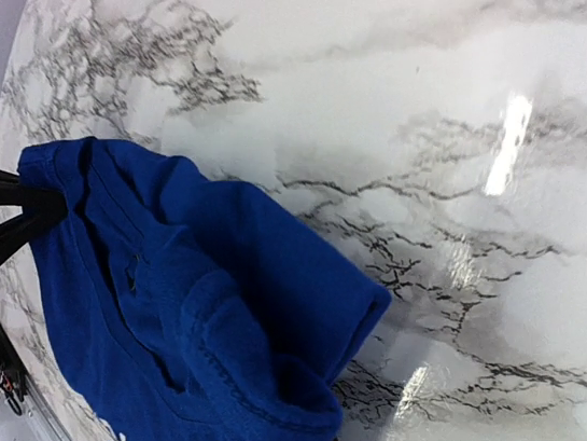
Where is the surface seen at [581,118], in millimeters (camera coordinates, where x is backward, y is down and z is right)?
(-109, -39, 110)

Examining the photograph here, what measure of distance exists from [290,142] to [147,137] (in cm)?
11.1

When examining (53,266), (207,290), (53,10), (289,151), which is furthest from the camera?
(53,10)

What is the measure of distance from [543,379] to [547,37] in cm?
13.5

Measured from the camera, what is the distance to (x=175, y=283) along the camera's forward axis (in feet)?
0.379

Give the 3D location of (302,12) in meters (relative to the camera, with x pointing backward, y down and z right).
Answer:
(-0.169, -0.106, 0.005)

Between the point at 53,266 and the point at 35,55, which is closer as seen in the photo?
the point at 53,266

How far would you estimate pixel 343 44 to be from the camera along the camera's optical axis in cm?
15.9

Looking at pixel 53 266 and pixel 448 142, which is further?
pixel 53 266

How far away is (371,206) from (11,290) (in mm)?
490

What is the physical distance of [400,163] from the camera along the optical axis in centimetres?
14.7

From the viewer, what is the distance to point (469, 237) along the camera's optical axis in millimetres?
133

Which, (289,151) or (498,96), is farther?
(289,151)

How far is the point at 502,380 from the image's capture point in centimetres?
12.3

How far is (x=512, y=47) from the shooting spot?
0.121m

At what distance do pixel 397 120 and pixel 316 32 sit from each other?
0.062 m

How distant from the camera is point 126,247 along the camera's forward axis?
16.6cm

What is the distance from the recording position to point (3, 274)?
0.413m

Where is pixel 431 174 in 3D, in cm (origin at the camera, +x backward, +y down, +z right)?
(-14.1, -1.9, 5.5)

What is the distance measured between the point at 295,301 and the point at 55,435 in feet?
1.469

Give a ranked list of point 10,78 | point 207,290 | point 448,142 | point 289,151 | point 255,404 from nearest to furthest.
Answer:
point 255,404 < point 207,290 < point 448,142 < point 289,151 < point 10,78

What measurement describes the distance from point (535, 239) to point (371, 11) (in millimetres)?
121

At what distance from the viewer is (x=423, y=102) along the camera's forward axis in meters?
0.141
